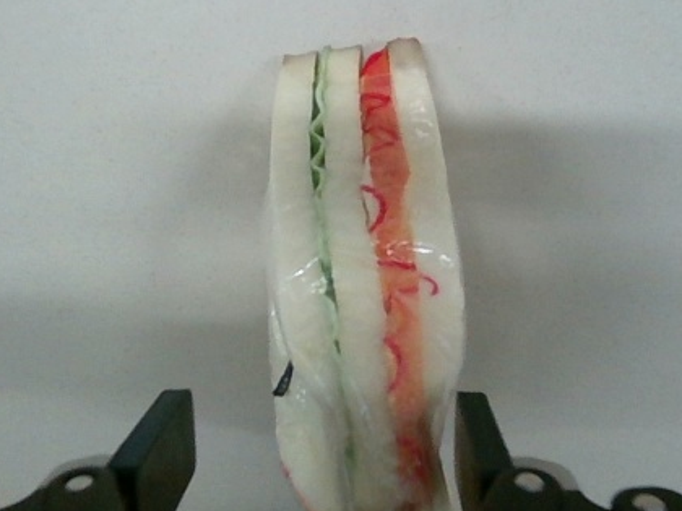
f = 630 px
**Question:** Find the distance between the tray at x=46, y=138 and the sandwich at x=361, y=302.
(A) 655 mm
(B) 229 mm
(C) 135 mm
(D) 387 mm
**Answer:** C

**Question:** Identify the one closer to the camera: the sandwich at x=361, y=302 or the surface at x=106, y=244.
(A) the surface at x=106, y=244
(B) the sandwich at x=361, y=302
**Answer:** B

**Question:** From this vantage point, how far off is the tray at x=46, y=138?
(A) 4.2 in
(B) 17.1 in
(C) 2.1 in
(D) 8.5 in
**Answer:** D

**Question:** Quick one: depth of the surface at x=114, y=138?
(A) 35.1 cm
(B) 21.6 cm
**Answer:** B

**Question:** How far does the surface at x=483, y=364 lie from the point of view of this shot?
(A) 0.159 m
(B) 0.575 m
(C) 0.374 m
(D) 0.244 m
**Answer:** D

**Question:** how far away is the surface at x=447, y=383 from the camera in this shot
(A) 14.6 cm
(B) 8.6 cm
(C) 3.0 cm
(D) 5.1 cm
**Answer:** A

